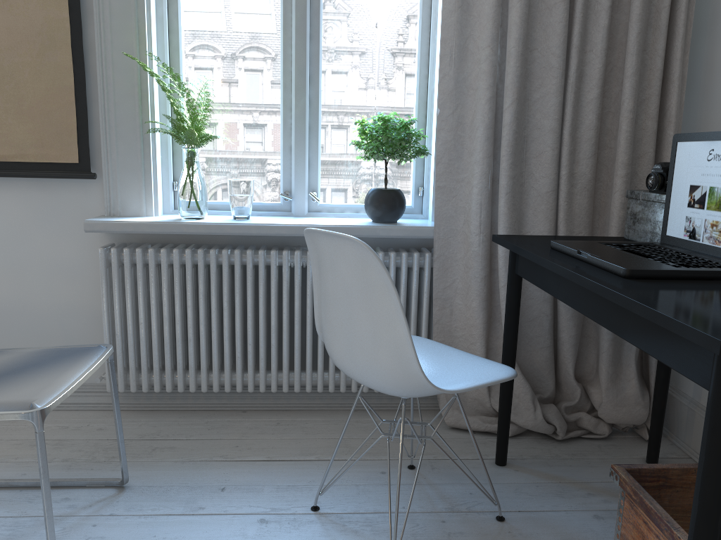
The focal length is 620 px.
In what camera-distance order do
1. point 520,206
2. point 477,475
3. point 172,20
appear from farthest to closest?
point 172,20 > point 520,206 > point 477,475

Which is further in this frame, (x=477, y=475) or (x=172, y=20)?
(x=172, y=20)

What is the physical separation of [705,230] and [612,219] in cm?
60

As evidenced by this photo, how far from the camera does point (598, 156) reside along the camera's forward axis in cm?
220

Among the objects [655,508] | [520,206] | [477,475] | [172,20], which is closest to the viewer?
[655,508]

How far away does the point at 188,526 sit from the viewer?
168cm

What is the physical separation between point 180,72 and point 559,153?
1.41m

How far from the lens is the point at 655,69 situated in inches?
82.5

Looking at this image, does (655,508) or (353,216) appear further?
(353,216)

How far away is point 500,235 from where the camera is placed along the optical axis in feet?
6.47

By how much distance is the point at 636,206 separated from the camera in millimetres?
1889

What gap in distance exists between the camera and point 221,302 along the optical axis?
239cm

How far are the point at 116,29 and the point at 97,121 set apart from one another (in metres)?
0.33

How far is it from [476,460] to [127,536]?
1101 millimetres

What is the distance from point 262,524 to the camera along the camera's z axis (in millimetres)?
1702

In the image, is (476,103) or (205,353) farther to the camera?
(205,353)

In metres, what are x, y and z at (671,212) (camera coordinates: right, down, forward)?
(0.84, -0.18, 1.68)

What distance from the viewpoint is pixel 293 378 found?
2.39 metres

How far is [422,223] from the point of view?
233cm

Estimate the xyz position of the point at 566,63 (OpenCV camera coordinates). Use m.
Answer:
(0.71, -0.75, 2.15)

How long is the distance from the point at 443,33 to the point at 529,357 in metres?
1.16

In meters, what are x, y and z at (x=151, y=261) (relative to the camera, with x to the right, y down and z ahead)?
(-0.75, -0.07, 2.23)

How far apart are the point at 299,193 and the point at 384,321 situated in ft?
3.70
